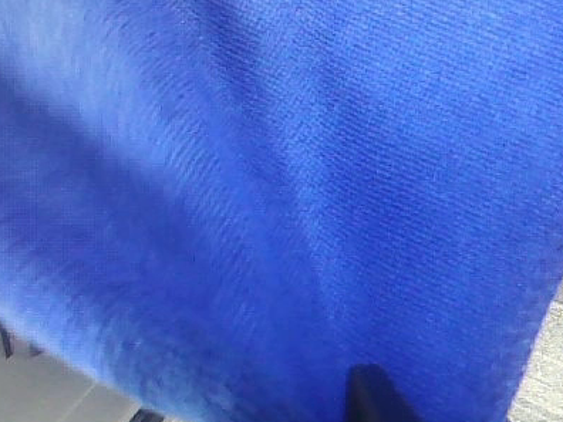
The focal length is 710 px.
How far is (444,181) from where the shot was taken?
0.403 feet

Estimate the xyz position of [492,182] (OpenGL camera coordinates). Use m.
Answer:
(0.036, 0.005, -0.121)

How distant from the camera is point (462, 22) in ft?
0.40

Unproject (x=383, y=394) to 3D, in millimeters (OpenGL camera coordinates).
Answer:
(15, -27, -103)

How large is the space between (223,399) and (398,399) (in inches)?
0.99

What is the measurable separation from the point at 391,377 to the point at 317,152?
4.2cm

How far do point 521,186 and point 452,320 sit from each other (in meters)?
0.03

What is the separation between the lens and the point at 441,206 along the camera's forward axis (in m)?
0.12

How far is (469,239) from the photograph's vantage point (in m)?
0.12

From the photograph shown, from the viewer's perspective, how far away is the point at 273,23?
0.13 m

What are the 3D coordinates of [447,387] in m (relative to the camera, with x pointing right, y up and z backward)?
(0.029, -0.030, -0.121)

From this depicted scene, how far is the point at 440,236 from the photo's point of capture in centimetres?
12.3

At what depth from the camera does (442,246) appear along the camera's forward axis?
0.12 metres

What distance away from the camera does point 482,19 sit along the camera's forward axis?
0.12 meters

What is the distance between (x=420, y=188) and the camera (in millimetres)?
124
